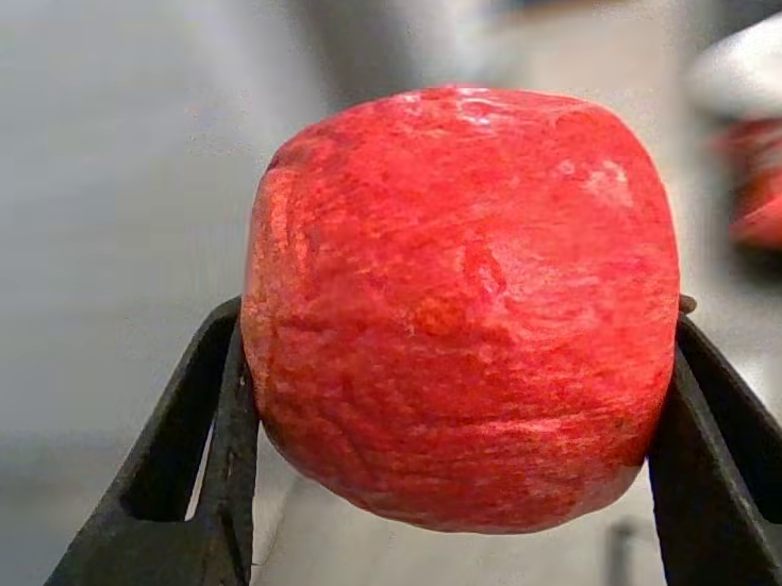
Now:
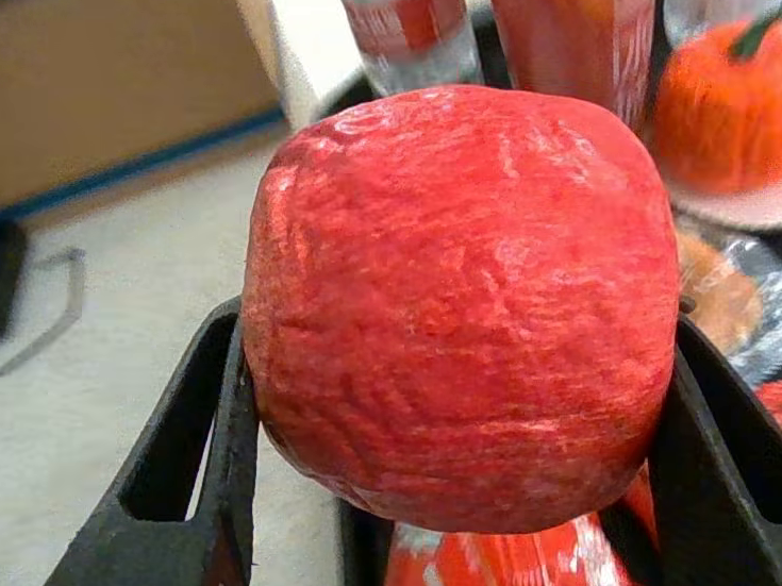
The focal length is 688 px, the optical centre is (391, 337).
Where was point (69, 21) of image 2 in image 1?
out of view
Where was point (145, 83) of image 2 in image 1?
out of view
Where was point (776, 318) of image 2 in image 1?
out of view
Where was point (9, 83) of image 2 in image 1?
out of view
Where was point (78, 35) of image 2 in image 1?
out of view
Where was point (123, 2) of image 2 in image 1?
out of view
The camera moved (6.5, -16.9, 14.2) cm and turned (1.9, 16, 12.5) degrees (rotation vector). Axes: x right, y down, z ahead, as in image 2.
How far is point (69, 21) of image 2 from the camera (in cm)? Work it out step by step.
Match in image 1: out of view, so can't triangulate
Depth by eye ≈ 38.9 cm
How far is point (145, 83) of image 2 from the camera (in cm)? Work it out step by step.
Match in image 1: out of view, so can't triangulate
Depth by eye ≈ 42.4 cm
